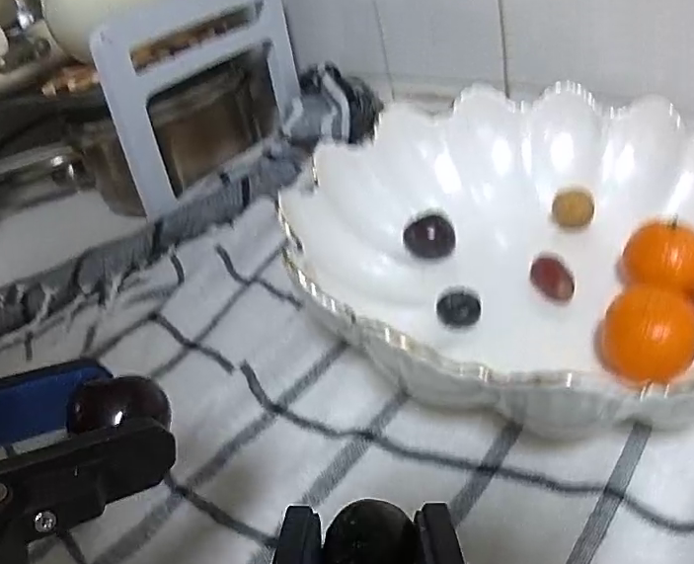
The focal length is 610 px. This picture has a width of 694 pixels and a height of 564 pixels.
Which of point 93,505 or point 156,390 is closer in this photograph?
point 93,505

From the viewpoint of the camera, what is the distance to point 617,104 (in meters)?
0.393

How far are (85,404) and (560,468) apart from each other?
17.9 centimetres

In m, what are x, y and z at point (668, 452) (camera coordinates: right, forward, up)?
(0.133, 0.218, -0.067)

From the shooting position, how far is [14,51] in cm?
49.0

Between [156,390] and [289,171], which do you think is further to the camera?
[289,171]

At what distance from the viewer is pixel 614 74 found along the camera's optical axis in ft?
1.254

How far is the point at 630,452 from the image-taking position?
222 mm

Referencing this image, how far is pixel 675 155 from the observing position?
1.131 feet

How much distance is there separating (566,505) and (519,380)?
0.067m

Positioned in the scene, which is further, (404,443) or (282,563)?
(404,443)

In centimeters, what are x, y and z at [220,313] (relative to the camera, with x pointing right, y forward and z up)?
(-7.5, 35.7, -1.8)

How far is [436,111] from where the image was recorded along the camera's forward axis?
473 millimetres

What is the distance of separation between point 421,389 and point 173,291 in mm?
201

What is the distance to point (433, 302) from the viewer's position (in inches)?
12.50

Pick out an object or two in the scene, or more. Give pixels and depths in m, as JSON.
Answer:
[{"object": "small dark round grape", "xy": [369, 554], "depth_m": 0.107}, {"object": "cherry", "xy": [117, 403], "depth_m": 0.142}]

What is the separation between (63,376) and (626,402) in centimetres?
16.9

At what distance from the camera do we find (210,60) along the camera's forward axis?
1.423 feet
